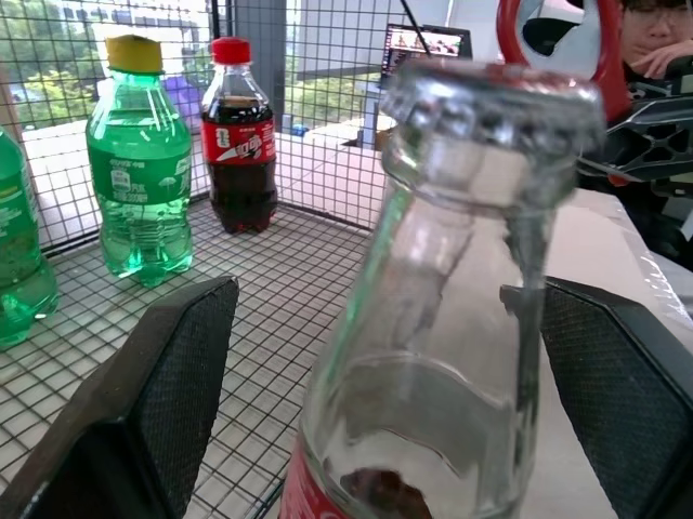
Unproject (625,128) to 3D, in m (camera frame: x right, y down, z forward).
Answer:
(0.092, -0.044, 0.140)

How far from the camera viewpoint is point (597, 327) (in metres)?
0.075

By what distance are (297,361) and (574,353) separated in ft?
0.607

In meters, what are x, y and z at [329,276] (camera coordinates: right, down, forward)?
(-0.013, 0.012, 0.334)

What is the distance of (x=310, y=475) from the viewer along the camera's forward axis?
95mm

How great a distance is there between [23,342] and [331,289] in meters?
0.191

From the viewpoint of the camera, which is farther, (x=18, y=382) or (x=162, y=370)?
(x=18, y=382)

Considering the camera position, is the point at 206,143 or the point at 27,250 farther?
the point at 206,143

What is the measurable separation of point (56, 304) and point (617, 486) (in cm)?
29.3

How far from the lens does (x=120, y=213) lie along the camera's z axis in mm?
270

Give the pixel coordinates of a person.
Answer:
[655,27]

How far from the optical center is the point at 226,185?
356 mm

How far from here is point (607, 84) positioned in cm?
13.9

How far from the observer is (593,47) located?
0.444 ft

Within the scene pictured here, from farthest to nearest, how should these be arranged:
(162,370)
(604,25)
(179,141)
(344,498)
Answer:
(179,141), (604,25), (344,498), (162,370)

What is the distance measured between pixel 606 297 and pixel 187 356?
0.244ft

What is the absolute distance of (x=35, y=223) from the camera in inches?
9.01

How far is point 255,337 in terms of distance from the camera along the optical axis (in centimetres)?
26.2
